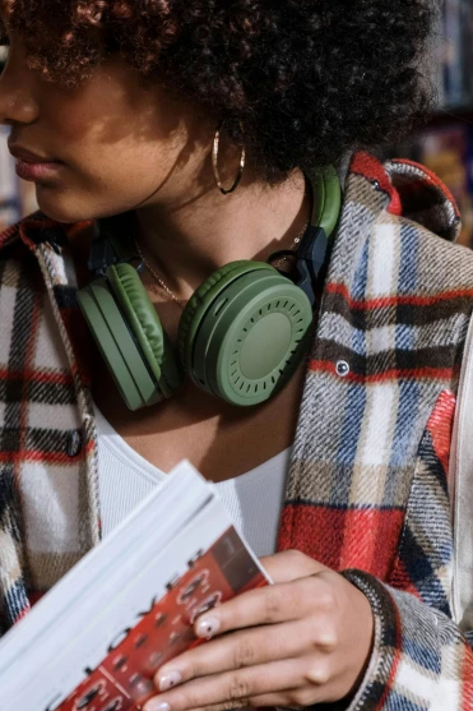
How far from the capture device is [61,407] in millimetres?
1051

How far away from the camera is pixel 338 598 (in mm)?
745

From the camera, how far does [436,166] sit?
2.97m

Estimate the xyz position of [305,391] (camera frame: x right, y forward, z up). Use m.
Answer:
(0.06, 0.96, -0.03)

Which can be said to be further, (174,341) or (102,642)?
(174,341)

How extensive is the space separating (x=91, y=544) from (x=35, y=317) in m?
0.26

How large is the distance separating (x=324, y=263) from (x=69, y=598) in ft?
1.72

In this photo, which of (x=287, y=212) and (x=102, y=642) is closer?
(x=102, y=642)

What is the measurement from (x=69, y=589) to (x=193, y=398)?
1.58 feet

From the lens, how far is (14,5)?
0.87 m

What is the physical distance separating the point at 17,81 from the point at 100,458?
350 mm

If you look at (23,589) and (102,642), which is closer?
(102,642)

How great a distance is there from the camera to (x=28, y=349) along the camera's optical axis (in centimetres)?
109

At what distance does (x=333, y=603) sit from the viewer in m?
0.74

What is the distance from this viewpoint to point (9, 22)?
2.95 ft

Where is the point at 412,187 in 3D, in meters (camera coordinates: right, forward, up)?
(0.19, 1.15, 0.18)

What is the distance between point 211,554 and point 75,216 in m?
0.42

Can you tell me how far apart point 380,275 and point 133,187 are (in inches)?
9.7

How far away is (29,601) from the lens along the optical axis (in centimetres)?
104

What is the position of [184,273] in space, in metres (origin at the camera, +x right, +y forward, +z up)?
(-0.05, 1.07, 0.08)

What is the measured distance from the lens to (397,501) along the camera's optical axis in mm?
931
